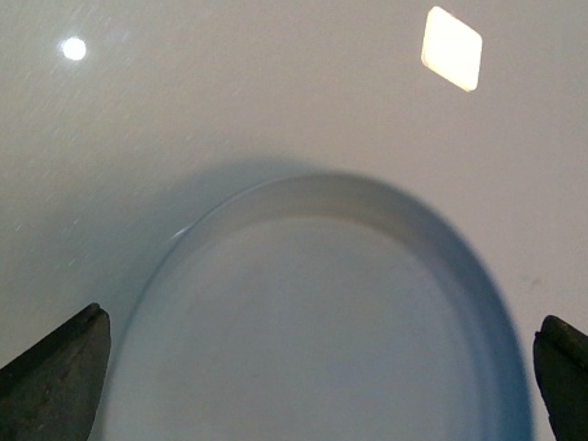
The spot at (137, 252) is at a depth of 21.4 cm.
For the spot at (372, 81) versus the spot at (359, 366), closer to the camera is the spot at (359, 366).
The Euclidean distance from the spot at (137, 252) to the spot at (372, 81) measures 18.1 cm.
